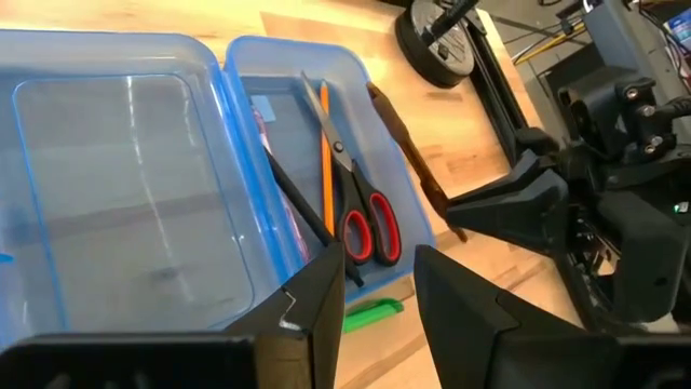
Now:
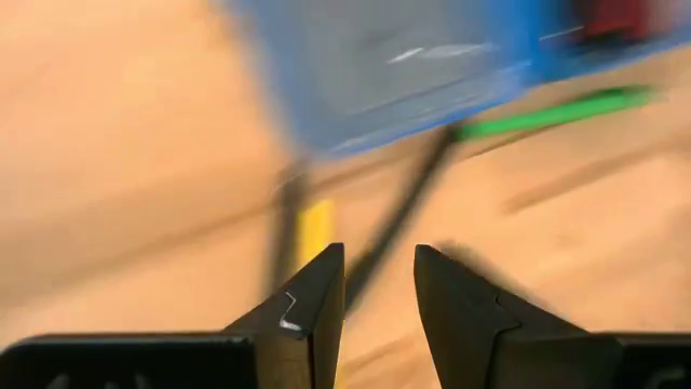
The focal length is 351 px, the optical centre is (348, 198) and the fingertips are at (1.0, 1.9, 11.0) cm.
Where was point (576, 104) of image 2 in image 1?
[367, 310]
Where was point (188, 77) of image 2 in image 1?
out of view
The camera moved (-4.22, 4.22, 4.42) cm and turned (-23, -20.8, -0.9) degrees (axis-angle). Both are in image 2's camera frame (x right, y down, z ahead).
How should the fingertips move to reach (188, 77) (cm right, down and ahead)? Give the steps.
Match in image 1: out of view, so can't triangulate
Estimated depth ≈ 19.2 cm
Right of the camera = (x − centre x) × depth ÷ focal length = (188 − 348) × 19.2 ÷ 351 = -8.8 cm
Down from the camera = (y − centre y) × depth ÷ focal length = (77 − 198) × 19.2 ÷ 351 = -6.6 cm
Offset = (right, down, depth) − fingertips = (-8.8, -6.6, 19.2) − (1.0, 1.9, 11.0) = (-9.8, -8.5, 8.2) cm
Would closing now pinch that exact spot? no
